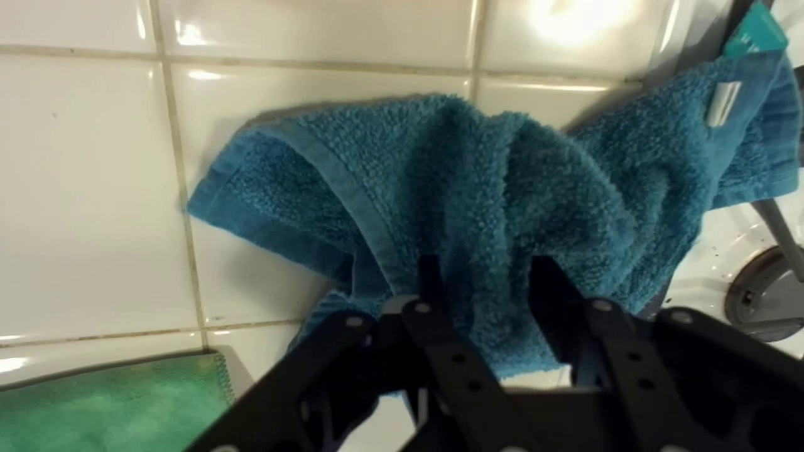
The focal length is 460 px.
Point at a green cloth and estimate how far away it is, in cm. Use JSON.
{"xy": [120, 408], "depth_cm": 19.4}
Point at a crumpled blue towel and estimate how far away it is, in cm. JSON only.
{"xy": [553, 182], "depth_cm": 15.9}
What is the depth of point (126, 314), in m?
0.185
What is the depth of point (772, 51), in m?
0.185
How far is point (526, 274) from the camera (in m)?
0.159
